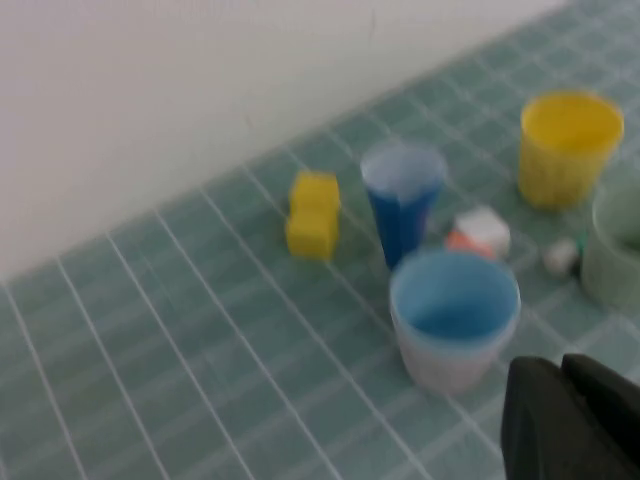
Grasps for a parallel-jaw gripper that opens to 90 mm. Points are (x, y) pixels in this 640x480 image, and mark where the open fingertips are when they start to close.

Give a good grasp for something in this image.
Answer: [[512, 136], [620, 157]]

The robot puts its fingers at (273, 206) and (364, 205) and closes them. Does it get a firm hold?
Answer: Yes

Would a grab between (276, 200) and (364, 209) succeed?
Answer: Yes

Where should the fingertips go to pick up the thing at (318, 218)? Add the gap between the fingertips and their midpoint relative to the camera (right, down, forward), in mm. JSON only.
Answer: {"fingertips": [[280, 221], [354, 212]], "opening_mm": 69, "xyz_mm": [-5, -27, 564]}

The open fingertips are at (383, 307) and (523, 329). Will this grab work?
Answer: Yes

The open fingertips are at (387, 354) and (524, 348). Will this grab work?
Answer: Yes

